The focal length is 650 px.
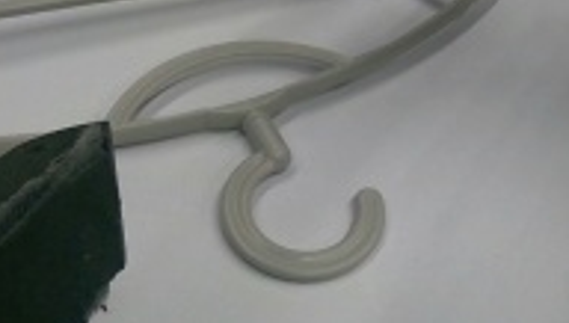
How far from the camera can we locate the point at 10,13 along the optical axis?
0.34m

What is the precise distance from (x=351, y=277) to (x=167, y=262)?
0.07 metres

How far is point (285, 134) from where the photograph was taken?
0.30 metres

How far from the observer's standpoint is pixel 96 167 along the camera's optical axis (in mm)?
84

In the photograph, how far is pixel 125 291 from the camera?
0.25 metres

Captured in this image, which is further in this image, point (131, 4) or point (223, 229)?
point (131, 4)

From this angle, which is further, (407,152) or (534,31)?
(534,31)

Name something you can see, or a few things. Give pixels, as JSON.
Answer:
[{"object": "hanger", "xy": [265, 140]}]

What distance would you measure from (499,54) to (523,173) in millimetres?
91

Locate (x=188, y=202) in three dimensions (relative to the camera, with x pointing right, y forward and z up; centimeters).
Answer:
(-3.8, 27.5, -1.6)

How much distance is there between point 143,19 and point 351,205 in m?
0.17

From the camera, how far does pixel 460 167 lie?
292mm

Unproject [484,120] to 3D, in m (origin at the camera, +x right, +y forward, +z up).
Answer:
(0.101, 0.314, 0.021)

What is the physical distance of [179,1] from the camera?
375 mm

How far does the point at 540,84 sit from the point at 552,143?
46 millimetres

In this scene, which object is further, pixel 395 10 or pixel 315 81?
pixel 395 10

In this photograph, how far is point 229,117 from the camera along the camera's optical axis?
30.2 cm

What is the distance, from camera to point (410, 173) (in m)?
0.29
